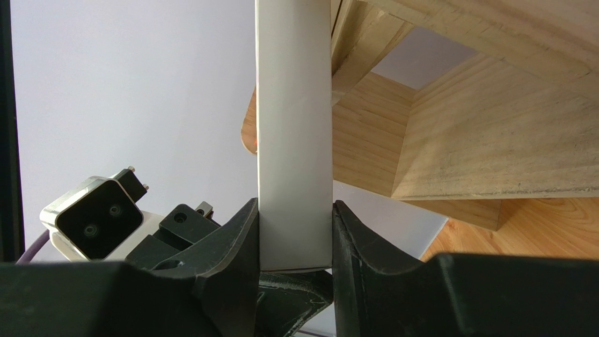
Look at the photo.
* **farther object (the spot at pixel 100,208 | the spot at pixel 195,247):** The spot at pixel 100,208.
* **the spot at pixel 280,230 camera depth:** 12.2 centimeters.
* **estimated 3D distance, the spot at pixel 135,134 to the spot at pixel 195,247:** 64.0 centimeters.
* **the spot at pixel 476,163 depth:** 33.7 centimeters.
* **the spot at pixel 54,194 distance from the spot at pixel 100,208:** 67.4 centimeters.
* **the spot at pixel 135,134 distance from viewpoint:** 63.6 centimeters.
